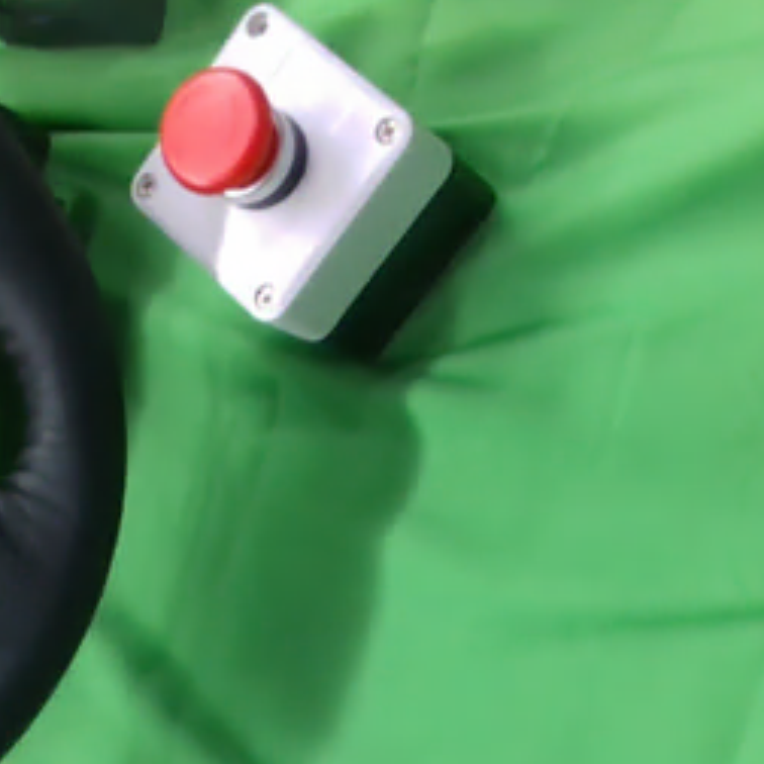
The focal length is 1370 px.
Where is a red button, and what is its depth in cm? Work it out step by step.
Location: (216, 125)
Opposite edges: (219, 68), (219, 192)
Size in pixels = 192 − 68 = 124 px
Physical size ≈ 3.3 cm
Distance from the camera = focal length × physical size ÷ size in pixels = 1370 × 3.3 ÷ 124 = 36.5 cm
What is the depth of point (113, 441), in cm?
40.5
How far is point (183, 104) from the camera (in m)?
0.380
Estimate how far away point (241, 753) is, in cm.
46.5
